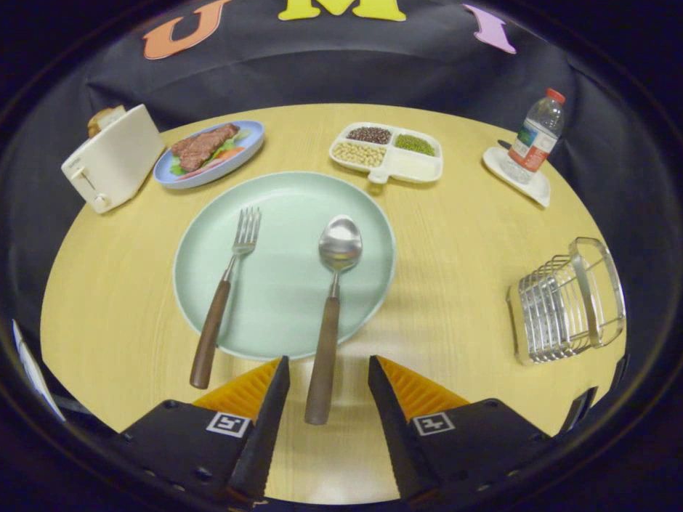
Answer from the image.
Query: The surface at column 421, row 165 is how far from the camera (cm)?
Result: ~28.7 centimetres.
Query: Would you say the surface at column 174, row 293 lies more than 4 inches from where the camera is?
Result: Yes.
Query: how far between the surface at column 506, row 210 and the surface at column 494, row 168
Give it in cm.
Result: ~10.6 centimetres.
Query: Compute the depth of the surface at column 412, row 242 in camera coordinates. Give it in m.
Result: ~0.230 metres.
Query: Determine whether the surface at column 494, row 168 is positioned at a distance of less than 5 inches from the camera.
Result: No.
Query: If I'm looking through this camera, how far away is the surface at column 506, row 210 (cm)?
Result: ~26.5 centimetres.
